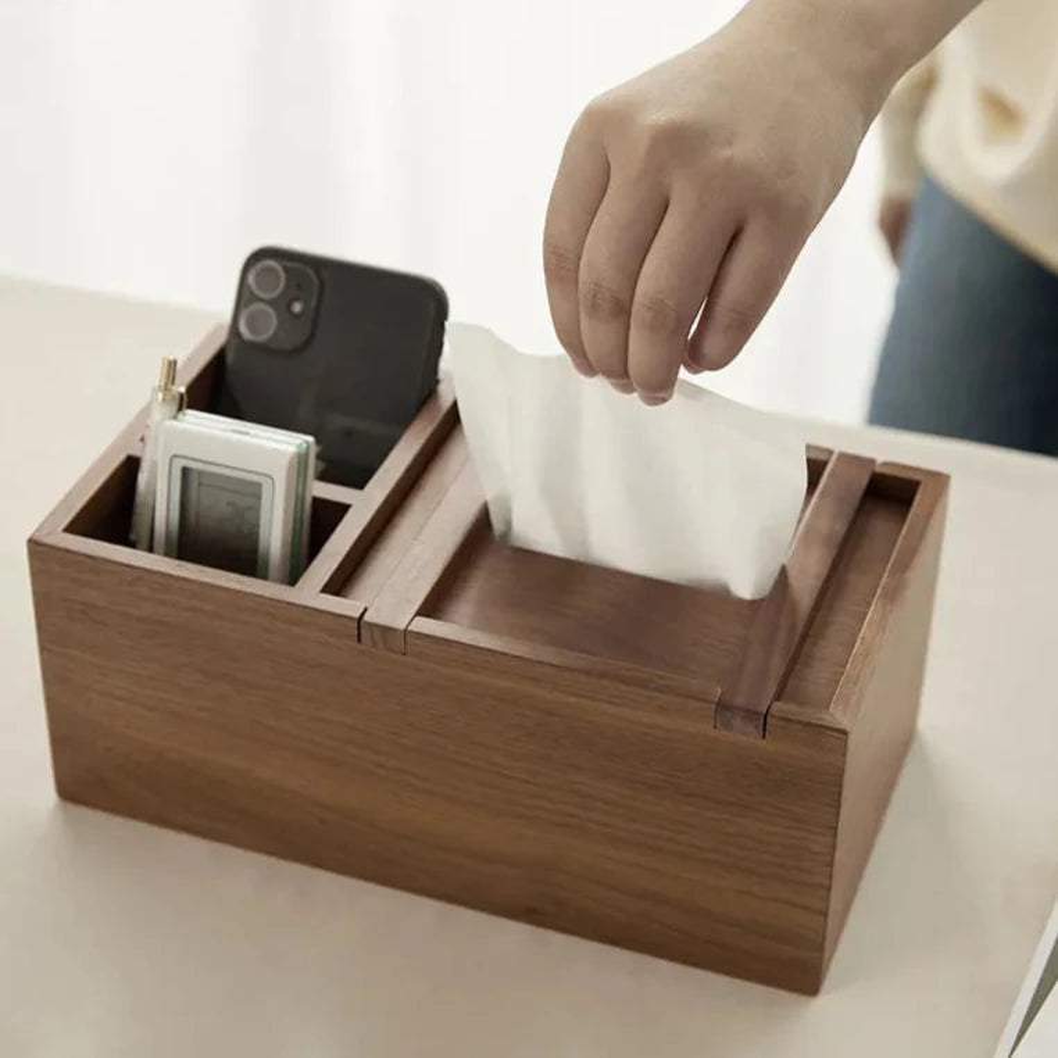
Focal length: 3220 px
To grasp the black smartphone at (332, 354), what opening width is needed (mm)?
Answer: 78 millimetres
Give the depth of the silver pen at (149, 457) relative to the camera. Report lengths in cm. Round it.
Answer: 109 centimetres
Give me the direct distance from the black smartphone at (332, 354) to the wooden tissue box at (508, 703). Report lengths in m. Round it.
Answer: 0.17 metres
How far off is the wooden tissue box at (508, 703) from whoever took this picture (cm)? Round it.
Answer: 104 centimetres
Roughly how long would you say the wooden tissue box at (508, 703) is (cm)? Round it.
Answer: 29 centimetres
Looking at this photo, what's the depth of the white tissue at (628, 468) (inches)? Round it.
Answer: 42 inches
